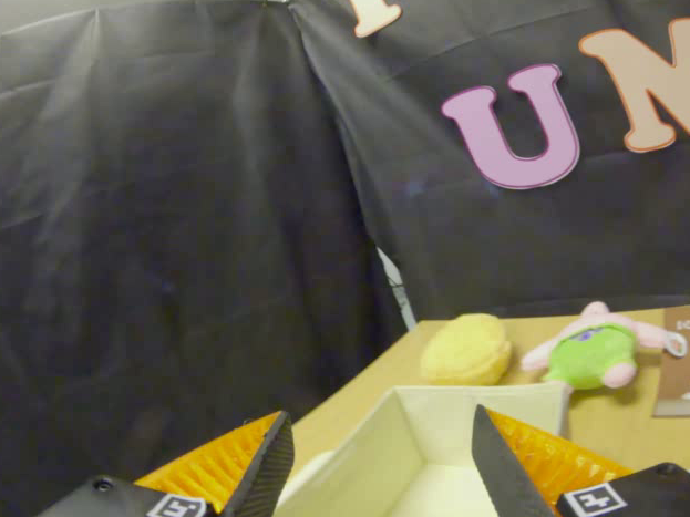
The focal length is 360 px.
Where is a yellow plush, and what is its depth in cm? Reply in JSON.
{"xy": [465, 359], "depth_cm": 56.2}
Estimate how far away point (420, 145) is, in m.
0.904
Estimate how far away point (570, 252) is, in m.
0.780
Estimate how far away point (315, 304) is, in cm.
88.3
